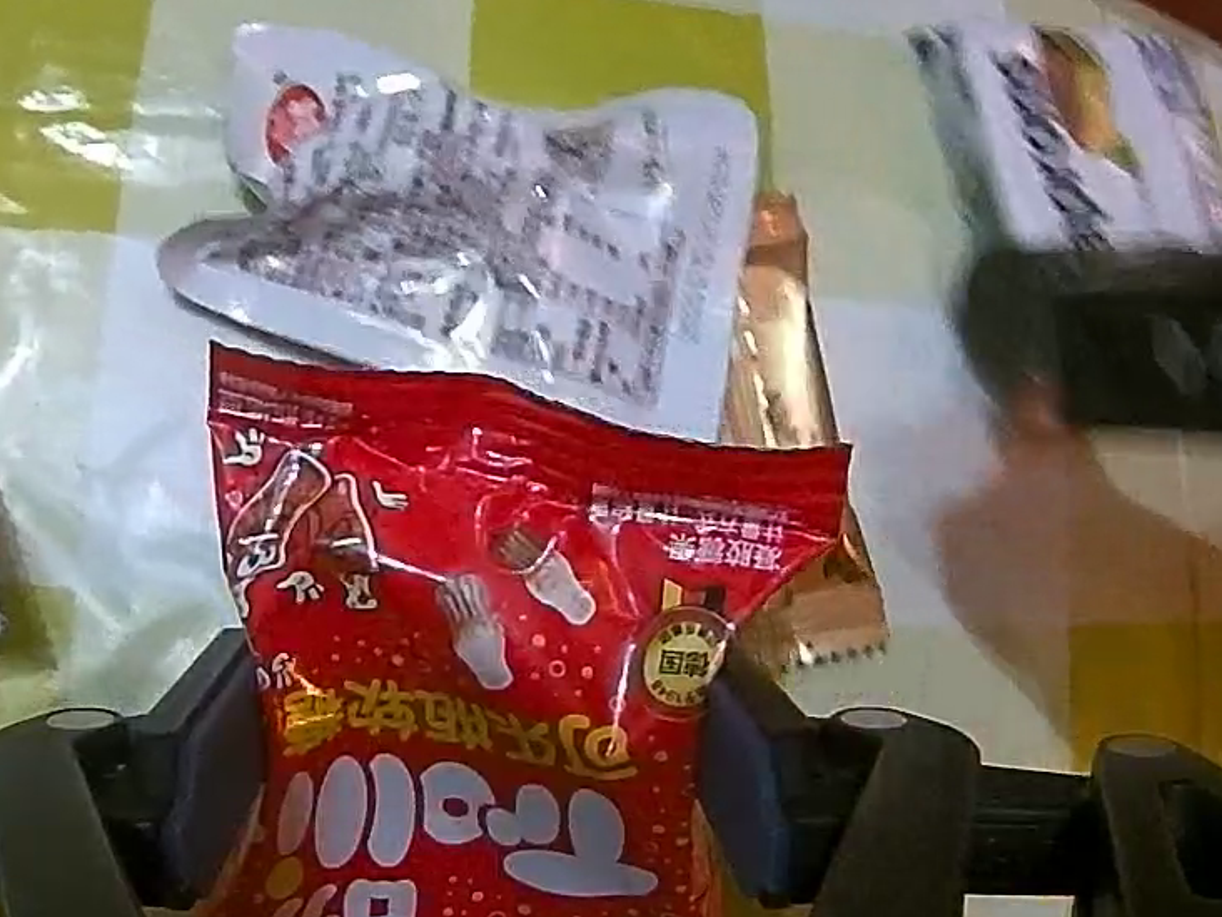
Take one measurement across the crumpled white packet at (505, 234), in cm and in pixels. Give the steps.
Actual span: about 8.0 cm
Opposite edges: (241, 192), (739, 272)
Apparent span = sqrt((739 - 241)^2 + (272 - 192)^2) = 504 px
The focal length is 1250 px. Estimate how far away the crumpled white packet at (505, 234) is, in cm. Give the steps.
Depth = focal length * actual span / apparent span = 1250 * 8.0 / 504 = 19.8 cm
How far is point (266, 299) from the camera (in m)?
0.19
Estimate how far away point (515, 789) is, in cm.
13.4
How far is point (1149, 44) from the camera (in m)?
0.22
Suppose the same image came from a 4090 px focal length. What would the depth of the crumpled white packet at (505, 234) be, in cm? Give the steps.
Depth = focal length * actual span / apparent span = 4090 * 8.0 / 504 = 64.9 cm
